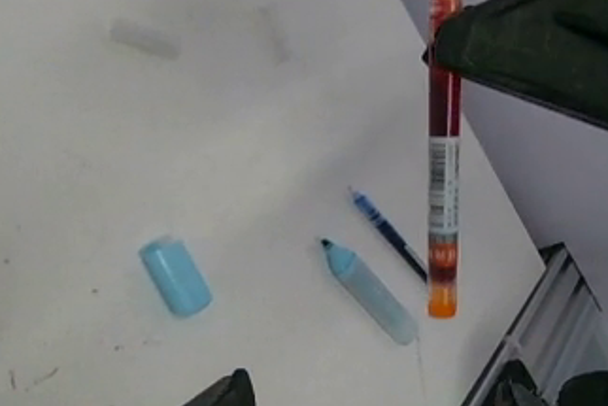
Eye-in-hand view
Scanning the photo from its right edge to its left, does the centre come after or before the light blue cap located at <168, 261>? Answer: before
Which of right or left would make the claim 'the light blue cap located at <168, 261> isn't on the gripper's ___' the truth, judging by the camera view? Answer: right
